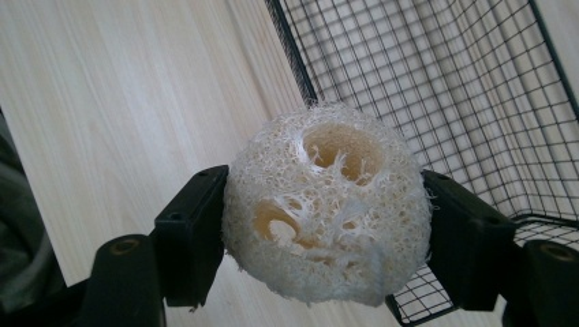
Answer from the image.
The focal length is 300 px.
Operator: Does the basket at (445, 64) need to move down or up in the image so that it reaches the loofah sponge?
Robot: down
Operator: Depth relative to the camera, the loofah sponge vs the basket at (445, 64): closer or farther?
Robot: closer
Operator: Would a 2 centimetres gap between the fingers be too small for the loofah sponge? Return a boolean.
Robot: true
